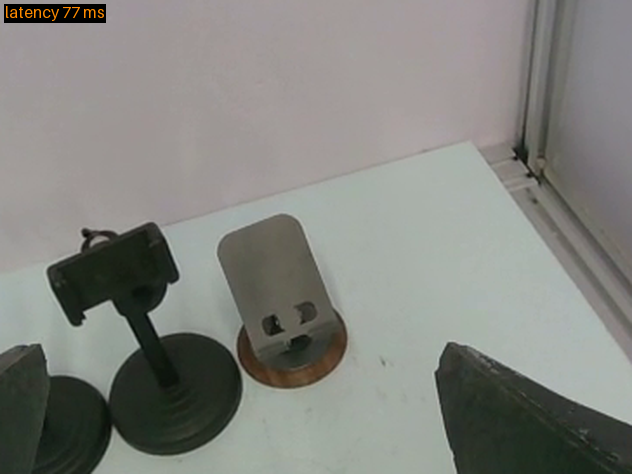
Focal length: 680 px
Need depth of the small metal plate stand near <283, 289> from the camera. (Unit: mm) 514 mm
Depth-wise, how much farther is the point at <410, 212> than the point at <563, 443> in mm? 572 mm
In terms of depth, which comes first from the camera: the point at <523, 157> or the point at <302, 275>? the point at <302, 275>
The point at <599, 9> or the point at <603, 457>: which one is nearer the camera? the point at <603, 457>
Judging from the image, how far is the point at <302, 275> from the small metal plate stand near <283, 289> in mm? 18 mm
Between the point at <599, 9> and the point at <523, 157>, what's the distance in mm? 185 mm
